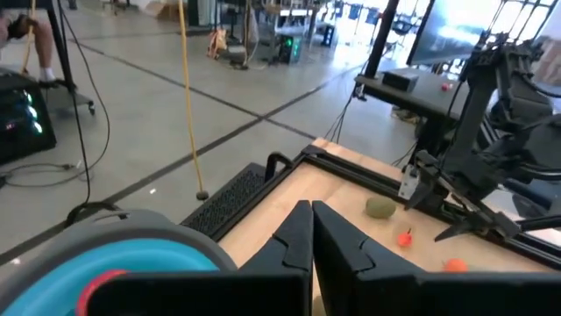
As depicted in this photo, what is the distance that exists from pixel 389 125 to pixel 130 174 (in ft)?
9.33

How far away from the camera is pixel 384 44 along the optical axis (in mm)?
1179

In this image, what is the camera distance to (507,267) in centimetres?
62.4

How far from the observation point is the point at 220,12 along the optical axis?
15.682 ft

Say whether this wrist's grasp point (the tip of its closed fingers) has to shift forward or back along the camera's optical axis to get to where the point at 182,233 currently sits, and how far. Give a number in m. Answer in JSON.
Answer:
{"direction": "forward", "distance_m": 0.185}

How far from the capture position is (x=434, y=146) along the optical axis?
1068 millimetres

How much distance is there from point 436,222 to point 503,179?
13.08 inches

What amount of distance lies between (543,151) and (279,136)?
2.47 metres

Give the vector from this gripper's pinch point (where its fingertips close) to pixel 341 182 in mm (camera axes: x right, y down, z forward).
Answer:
(155, 40, 689)

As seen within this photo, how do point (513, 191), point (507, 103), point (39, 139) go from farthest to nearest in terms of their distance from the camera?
1. point (39, 139)
2. point (513, 191)
3. point (507, 103)

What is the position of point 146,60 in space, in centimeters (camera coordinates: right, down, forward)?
(-195.3, -144.6, 404.8)

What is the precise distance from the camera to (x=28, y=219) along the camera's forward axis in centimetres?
154.9

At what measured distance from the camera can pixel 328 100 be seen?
386.2cm

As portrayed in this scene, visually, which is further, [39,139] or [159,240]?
[39,139]

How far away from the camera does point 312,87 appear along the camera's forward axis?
4222 millimetres

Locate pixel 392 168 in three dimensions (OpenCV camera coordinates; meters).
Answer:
(0.346, 0.023, 0.894)

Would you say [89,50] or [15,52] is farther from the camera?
[89,50]

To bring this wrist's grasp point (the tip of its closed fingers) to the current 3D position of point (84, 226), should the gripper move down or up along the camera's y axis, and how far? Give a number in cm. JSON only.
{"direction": "down", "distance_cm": 4.6}

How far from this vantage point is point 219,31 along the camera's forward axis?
4.66m

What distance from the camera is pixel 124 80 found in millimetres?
3338

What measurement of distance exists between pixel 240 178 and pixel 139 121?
1.89 m

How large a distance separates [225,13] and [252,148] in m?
3.35

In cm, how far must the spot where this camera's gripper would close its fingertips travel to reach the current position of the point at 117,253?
26.0

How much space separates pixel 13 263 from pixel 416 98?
1.95 metres

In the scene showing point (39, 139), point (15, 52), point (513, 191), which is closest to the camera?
point (513, 191)

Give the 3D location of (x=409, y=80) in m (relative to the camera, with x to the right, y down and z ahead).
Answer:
(0.503, -0.319, 1.118)

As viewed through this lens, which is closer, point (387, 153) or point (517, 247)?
point (517, 247)
